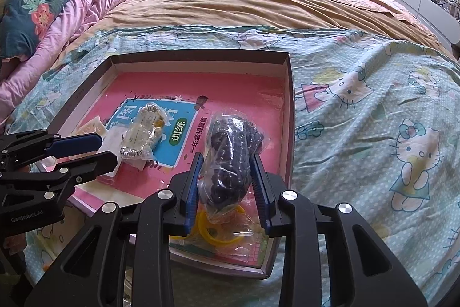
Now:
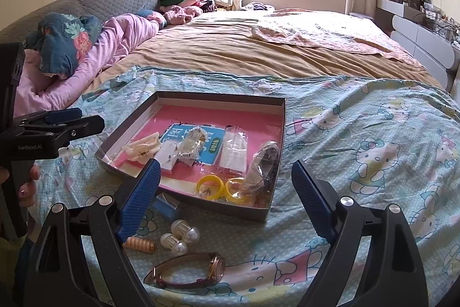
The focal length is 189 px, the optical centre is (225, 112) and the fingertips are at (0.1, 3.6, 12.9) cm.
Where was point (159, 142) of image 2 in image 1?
[105, 129]
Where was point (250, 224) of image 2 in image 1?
[233, 279]
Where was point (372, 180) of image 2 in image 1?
[415, 188]
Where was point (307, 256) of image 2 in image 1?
out of view
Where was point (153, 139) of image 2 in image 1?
[92, 126]
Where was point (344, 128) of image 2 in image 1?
[377, 103]
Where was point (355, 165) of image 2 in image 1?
[396, 165]
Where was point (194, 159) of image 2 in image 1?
[145, 160]
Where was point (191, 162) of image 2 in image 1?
[142, 163]
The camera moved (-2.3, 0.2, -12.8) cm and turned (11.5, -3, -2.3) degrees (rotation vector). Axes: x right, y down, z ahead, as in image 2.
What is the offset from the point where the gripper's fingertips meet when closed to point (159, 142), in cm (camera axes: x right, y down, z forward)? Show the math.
Match in image 1: (105, 129)
Lens distortion: too large to triangulate
Depth by eye: about 33.2 cm
Right of the camera: about -12.2 cm
Down from the camera: about 5.5 cm
Offset = (right, down, depth) - fingertips = (-12.2, 5.5, 33.2) - (0.1, 3.6, 12.9) = (-12.3, 1.9, 20.3) cm
Would closing now pinch that exact spot? no
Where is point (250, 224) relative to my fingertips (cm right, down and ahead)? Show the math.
Match in image 1: (233, 279)
Lens distortion: too large to triangulate
Depth by eye: about 20.1 cm
Right of the camera: about 3.0 cm
Down from the camera: about 13.8 cm
Offset = (right, down, depth) - fingertips = (3.0, 13.8, 20.1) - (0.1, 3.6, 12.9) = (2.9, 10.2, 7.2) cm
Would closing now pinch that exact spot? no
